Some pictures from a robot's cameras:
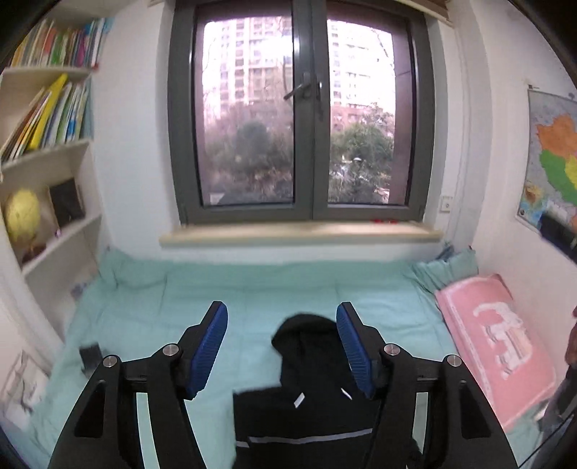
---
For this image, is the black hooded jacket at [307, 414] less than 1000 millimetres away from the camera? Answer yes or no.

Yes

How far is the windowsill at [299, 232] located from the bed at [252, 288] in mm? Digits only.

298

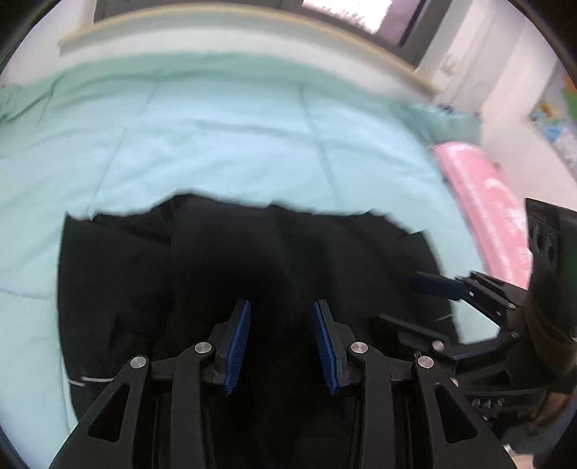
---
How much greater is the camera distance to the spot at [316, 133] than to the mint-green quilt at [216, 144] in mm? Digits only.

104

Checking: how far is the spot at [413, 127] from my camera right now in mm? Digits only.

592

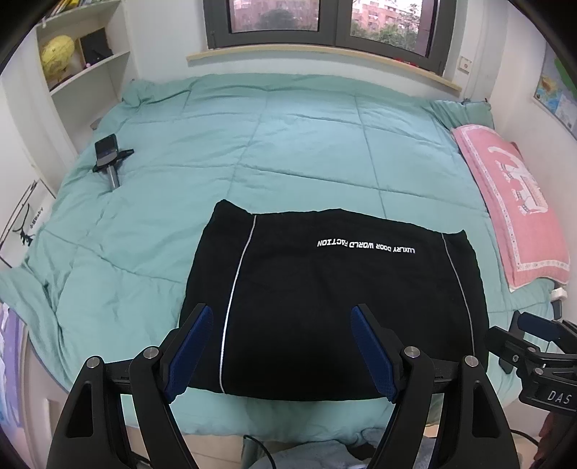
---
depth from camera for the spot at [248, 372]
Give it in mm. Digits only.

242

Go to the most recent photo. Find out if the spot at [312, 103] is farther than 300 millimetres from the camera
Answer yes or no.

Yes

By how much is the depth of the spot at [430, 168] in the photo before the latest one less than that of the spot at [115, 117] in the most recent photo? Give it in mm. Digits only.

141

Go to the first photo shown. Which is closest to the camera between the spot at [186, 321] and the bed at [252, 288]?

spot at [186, 321]

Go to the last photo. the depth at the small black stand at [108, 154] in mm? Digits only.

510

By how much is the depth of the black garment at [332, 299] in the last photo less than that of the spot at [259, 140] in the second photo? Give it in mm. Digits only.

81

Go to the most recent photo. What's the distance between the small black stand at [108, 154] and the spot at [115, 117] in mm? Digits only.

381

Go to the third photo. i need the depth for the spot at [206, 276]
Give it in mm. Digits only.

307

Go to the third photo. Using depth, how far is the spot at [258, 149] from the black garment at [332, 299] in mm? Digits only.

472

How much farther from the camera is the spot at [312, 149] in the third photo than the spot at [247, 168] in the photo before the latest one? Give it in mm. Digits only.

273

